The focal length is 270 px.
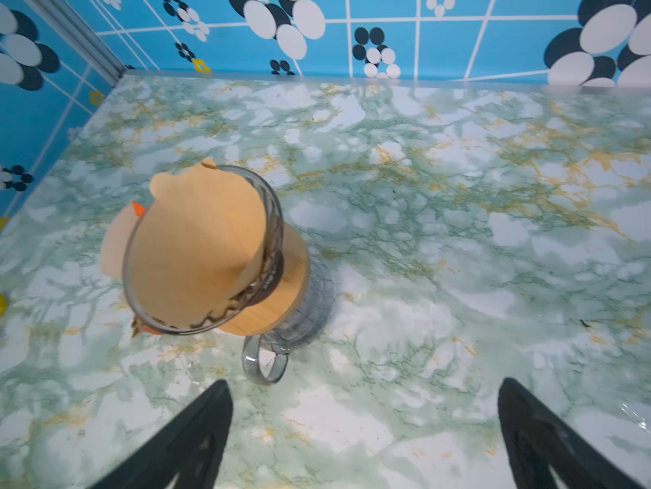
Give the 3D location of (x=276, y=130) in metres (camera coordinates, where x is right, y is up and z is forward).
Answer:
(-0.079, 0.180, 0.469)

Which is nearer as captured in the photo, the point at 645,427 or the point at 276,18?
the point at 645,427

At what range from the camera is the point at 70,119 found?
2.205 ft

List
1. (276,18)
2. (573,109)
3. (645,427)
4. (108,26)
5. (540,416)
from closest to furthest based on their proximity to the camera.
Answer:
1. (540,416)
2. (645,427)
3. (573,109)
4. (276,18)
5. (108,26)

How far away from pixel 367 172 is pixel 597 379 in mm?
330

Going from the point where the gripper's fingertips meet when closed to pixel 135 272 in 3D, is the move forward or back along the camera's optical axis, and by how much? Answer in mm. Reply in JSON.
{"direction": "forward", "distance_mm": 100}

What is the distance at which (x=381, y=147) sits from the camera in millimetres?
394

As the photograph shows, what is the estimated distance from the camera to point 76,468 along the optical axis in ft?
1.135

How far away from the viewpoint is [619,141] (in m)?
0.293

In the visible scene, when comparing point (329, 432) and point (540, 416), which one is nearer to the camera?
point (540, 416)

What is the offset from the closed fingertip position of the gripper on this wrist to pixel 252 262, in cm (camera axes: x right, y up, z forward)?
(-5.5, 3.8, 8.0)

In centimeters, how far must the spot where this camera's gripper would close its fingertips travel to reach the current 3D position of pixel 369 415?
21.3

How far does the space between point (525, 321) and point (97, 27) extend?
3.022 feet

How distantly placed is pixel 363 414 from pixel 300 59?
545mm

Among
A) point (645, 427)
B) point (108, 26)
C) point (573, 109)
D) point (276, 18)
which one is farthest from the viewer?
point (108, 26)

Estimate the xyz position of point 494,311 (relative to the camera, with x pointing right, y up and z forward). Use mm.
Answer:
(181, -68, 270)

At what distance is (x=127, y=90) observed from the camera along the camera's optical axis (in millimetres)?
635

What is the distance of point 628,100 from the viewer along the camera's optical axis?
1.012ft

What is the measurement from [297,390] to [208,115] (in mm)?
472

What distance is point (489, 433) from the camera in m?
0.236

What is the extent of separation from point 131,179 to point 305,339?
42.7 centimetres

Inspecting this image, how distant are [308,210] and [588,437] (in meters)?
0.369

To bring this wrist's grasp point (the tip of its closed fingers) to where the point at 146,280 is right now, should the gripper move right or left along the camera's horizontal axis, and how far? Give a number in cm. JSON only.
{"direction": "left", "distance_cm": 12.6}

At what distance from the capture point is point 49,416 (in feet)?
1.250

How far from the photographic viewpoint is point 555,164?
12.09 inches

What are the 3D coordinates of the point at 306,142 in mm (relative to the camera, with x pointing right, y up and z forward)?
(-26, 153, 439)
